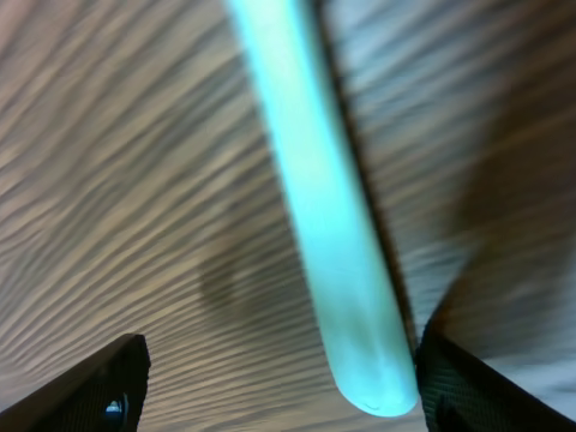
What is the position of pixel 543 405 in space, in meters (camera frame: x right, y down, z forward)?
(0.040, 0.030, 0.061)

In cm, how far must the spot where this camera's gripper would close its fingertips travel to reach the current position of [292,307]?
1.5

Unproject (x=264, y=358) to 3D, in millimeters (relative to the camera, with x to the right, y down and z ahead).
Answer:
(-7, 43, 119)

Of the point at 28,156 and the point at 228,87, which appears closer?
the point at 228,87

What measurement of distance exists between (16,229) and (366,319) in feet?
0.403

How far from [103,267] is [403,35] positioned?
4.32 inches

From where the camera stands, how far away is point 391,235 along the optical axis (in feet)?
0.280

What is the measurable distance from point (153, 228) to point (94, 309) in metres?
0.053

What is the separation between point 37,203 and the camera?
12.3 centimetres

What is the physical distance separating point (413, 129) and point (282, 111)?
0.99 inches

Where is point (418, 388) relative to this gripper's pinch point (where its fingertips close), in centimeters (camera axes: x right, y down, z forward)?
(3.5, 0.8, 0.2)

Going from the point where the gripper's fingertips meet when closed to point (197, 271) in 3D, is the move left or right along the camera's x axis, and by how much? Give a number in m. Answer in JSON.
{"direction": "left", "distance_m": 0.023}

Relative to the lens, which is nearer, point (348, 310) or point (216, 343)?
point (348, 310)

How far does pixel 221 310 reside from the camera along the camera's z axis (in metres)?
0.115

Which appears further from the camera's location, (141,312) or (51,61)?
(141,312)

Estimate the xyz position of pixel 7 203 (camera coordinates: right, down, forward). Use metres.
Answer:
(-0.095, -0.004, 0.128)

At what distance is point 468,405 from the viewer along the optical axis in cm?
7.1

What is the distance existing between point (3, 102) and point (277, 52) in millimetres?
87

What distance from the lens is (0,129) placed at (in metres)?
0.113

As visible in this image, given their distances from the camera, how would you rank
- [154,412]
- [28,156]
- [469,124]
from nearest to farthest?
[469,124] < [28,156] < [154,412]

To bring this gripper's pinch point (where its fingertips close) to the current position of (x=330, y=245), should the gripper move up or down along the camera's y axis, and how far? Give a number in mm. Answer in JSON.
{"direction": "up", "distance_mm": 28}

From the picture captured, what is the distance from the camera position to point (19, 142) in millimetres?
112

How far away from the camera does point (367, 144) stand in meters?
0.078

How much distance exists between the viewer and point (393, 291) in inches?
3.57

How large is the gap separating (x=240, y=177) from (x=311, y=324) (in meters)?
0.045

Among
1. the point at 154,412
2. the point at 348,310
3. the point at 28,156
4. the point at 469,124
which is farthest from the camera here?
the point at 154,412

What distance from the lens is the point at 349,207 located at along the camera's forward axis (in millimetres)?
81
